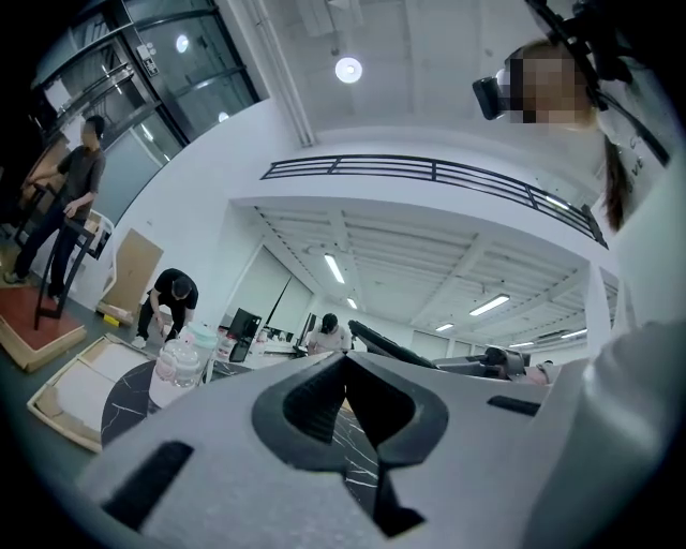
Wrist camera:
the point at [258, 221] or the point at [374, 165] in front ... The point at [374, 165]
sensor-to-point at [198, 250] distance ... 209cm
camera distance difference the point at [461, 184] vs the point at [276, 377] ... 161cm
estimated depth of the point at [316, 265] ... 441cm
